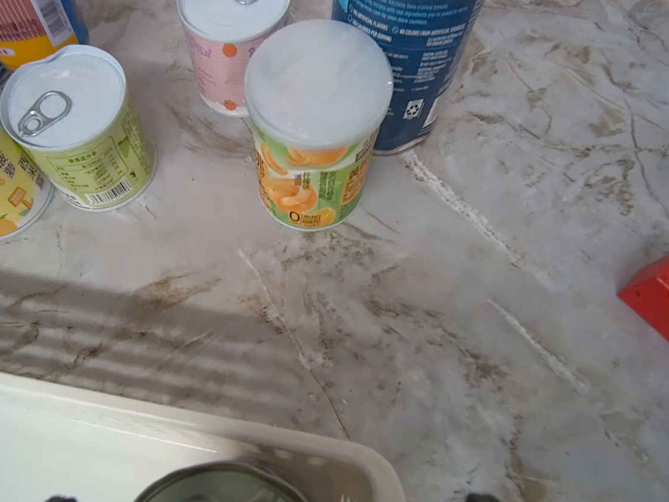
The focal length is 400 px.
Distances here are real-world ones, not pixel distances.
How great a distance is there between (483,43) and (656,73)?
0.13 meters

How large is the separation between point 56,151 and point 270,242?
0.442ft

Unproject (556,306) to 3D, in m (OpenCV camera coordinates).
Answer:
(0.132, 0.033, 0.268)

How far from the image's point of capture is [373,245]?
274 millimetres

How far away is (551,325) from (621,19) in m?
0.27

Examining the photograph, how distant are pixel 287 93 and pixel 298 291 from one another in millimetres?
108

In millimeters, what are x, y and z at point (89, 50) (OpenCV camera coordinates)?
(-152, -116, 240)

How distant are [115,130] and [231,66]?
0.09 meters

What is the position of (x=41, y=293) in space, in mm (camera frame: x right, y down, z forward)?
(-189, 25, 234)

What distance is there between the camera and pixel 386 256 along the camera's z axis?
27.1 cm

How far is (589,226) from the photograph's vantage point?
0.968ft

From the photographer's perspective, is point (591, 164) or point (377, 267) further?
point (591, 164)

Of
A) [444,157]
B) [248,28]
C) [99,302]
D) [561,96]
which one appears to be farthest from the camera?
[561,96]

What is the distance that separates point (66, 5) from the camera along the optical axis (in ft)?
0.85

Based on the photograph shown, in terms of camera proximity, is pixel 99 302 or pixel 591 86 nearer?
pixel 99 302

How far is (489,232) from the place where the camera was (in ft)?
0.94

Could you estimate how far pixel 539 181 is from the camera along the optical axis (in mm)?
307

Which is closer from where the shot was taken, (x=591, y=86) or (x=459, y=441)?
(x=459, y=441)

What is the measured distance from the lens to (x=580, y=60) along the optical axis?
359 millimetres

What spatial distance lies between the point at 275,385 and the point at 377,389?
5.9 centimetres

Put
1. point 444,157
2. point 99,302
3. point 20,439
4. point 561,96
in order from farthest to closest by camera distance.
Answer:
1. point 561,96
2. point 444,157
3. point 99,302
4. point 20,439

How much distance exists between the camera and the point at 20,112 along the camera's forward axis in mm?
219

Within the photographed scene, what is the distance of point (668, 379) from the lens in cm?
25.6
